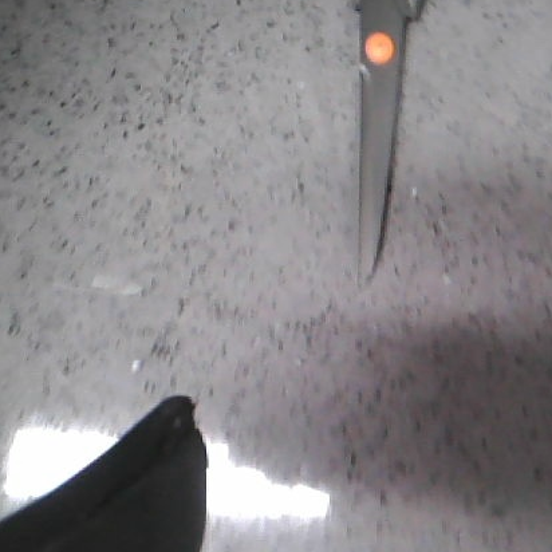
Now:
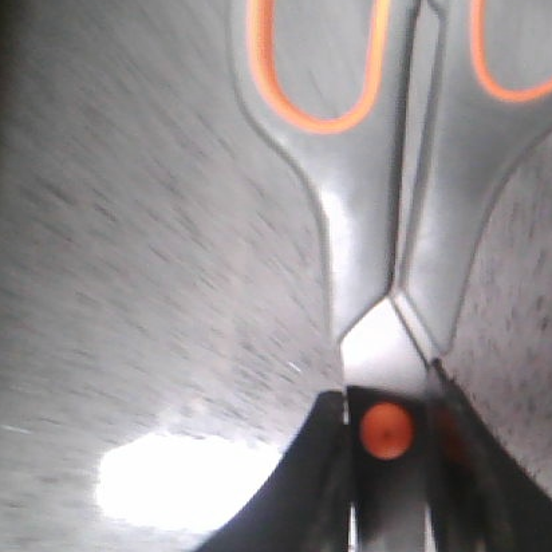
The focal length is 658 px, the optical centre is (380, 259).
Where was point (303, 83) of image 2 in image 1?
out of view
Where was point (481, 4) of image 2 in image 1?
out of view
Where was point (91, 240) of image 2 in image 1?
out of view
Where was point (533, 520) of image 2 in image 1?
on the gripper
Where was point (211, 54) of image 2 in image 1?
out of view
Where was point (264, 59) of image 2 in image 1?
out of view
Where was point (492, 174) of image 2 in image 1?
out of view
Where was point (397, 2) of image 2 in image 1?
out of view
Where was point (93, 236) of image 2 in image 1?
out of view
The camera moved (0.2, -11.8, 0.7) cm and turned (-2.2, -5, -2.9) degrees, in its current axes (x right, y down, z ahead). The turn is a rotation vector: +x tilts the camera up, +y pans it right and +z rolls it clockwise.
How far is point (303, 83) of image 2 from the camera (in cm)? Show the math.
Match in image 1: out of view, so can't triangulate
Estimated depth ≈ 23.6 cm
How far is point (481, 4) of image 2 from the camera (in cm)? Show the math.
Match in image 1: out of view, so can't triangulate
Estimated depth ≈ 11.4 cm
